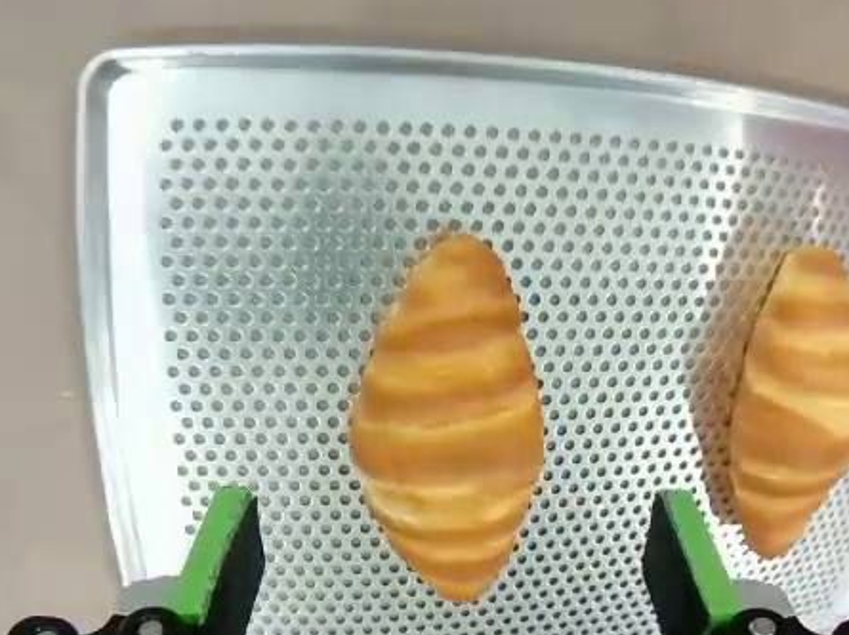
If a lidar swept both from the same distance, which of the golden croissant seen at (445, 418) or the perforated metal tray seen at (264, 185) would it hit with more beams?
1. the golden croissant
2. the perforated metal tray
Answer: 2
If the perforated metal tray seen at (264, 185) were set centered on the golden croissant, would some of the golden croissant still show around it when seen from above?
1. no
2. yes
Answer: 1
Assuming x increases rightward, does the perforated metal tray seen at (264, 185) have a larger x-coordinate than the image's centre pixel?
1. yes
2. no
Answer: 2
